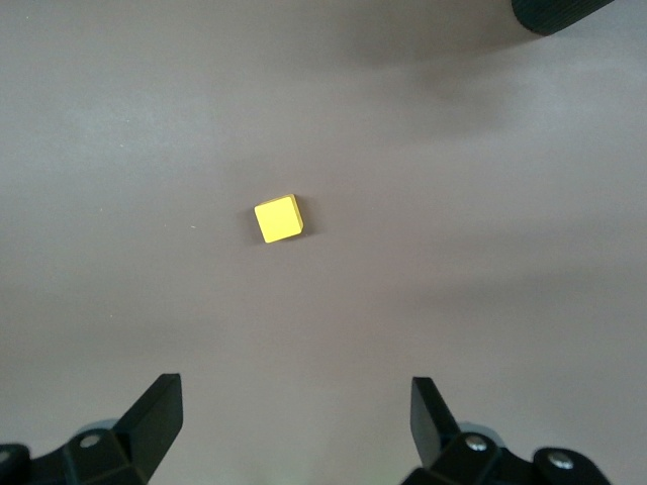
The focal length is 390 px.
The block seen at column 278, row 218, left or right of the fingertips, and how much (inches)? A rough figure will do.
Left 2 inches
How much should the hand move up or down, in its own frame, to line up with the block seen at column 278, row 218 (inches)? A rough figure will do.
Up 2 inches
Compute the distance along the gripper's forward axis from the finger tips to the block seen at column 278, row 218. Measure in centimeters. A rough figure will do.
Around 34 centimeters
